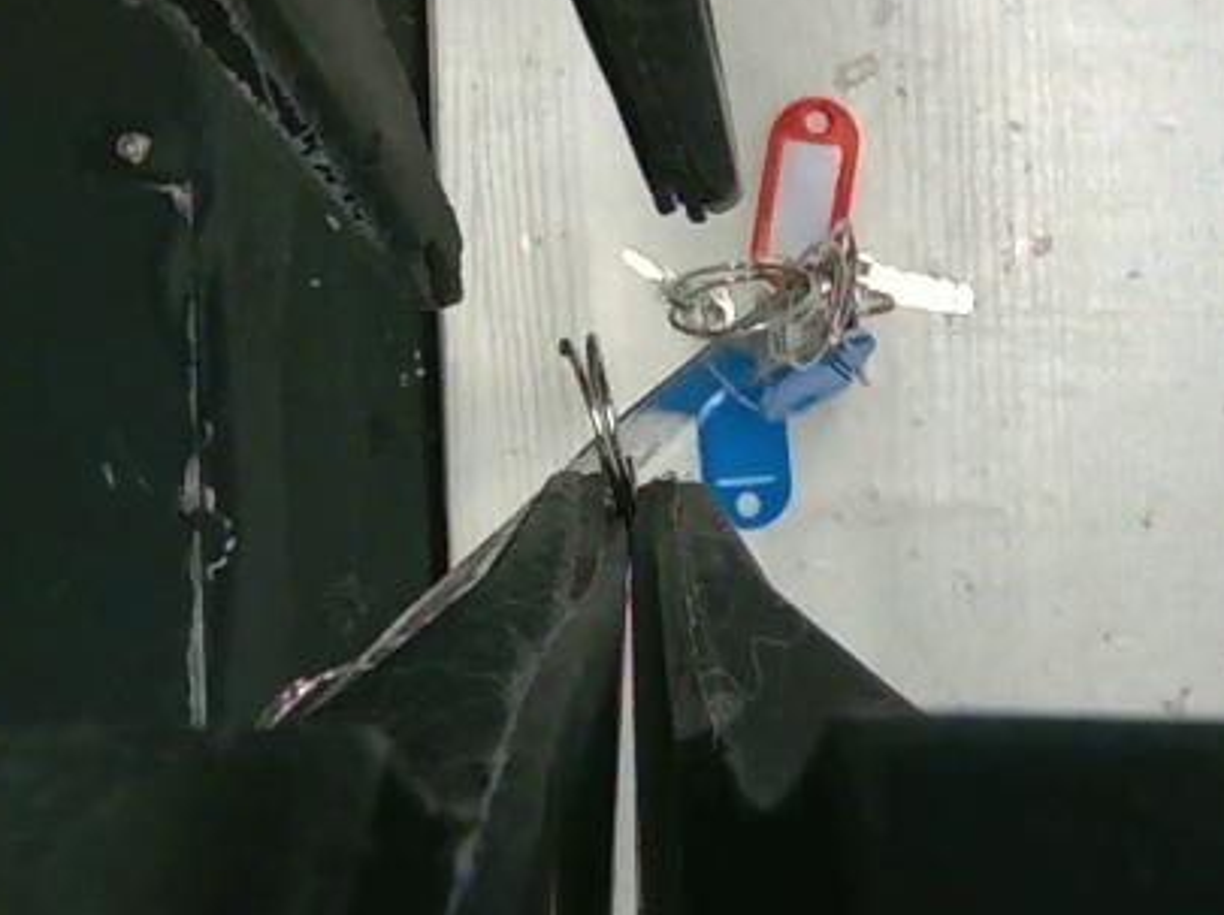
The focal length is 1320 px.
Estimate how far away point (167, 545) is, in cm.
34.2
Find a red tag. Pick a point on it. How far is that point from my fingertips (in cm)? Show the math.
Where the fingertips would meet: at (625, 497), depth ≈ 14.9 cm
Red tag: at (808, 173), depth ≈ 33.0 cm
Forward = object depth − fingertip depth = 33.0 − 14.9 = 18.1 cm
Right of the fingertips ≈ 4.2 cm
Down from the fingertips ≈ -5.9 cm
Total distance = √(forward² + right² + down²) = √(18.1² + 4.2² + (-5.9)²) = 19.5 cm
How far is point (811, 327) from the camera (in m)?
0.325
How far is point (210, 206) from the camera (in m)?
0.344
